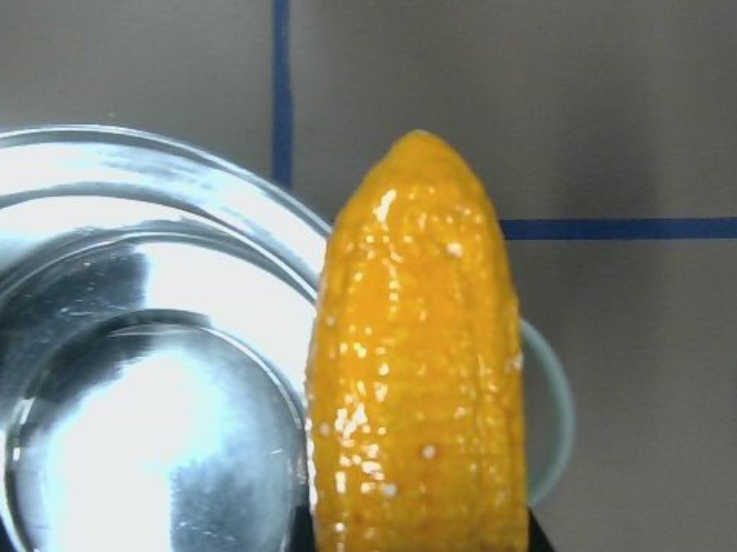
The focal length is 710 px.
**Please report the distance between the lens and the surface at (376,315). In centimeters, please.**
13.0 cm

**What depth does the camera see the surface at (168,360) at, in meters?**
0.299 m

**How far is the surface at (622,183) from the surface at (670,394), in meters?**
0.102 m

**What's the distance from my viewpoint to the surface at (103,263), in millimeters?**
277 mm

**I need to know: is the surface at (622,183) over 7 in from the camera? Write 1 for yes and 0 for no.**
1

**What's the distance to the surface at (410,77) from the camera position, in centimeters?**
35.0 cm

